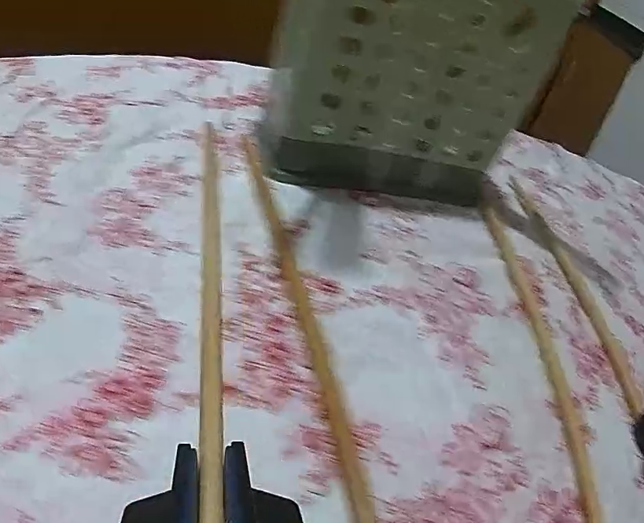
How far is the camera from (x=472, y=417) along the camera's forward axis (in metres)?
0.162

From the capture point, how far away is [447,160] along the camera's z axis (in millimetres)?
251

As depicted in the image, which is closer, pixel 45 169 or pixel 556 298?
pixel 45 169

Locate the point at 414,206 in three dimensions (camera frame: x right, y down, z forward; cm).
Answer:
(4.9, -3.0, 25.2)

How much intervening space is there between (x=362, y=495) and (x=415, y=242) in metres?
0.128

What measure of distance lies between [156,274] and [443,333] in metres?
0.112

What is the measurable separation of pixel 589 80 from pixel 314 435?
6.280ft

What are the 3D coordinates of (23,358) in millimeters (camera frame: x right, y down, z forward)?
(-89, 28, 124)

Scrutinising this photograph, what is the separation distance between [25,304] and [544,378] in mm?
205

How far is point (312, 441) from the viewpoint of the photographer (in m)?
0.136

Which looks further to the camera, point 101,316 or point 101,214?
point 101,214

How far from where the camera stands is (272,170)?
23.2cm

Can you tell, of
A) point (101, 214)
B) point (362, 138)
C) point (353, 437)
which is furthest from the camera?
point (362, 138)

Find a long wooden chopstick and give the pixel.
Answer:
(211, 315)

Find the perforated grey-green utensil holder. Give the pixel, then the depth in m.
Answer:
(417, 64), 0.204 m

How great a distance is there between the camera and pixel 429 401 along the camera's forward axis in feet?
0.529

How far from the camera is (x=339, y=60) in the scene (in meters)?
0.195

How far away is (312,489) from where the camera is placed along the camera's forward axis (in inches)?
4.92

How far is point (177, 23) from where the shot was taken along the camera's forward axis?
1.185 metres
